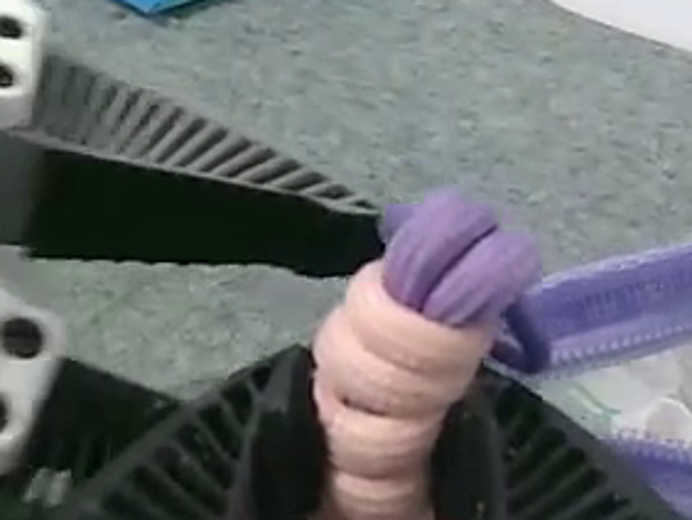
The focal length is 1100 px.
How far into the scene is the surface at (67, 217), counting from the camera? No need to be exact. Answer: 16 cm
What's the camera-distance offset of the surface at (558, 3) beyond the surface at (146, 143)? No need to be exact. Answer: 42 cm
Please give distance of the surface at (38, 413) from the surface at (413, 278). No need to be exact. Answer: 5 cm
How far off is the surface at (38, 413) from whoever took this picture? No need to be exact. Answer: 13 cm
